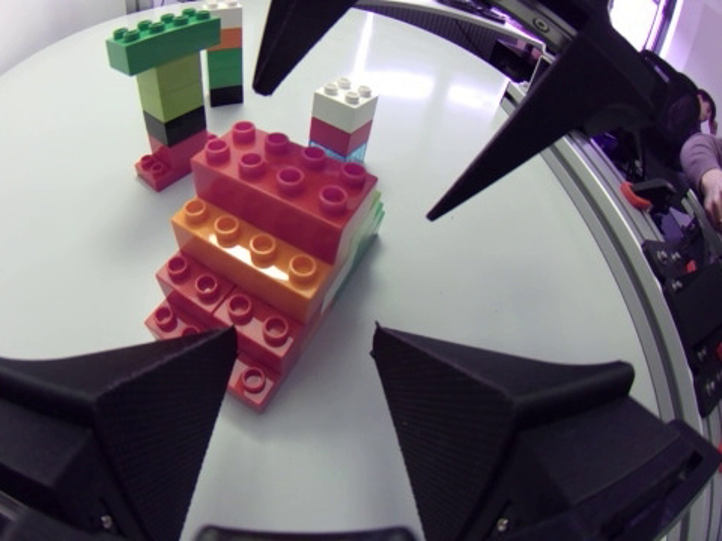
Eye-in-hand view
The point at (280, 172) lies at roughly 10.4 cm from the camera.
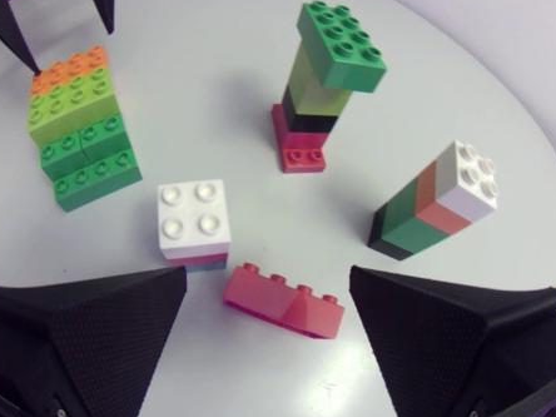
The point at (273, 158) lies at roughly 21.2 cm from the camera.
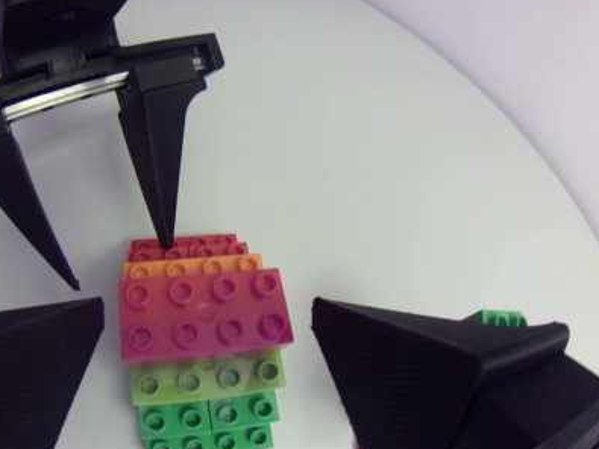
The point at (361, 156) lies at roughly 30.6 cm from the camera.
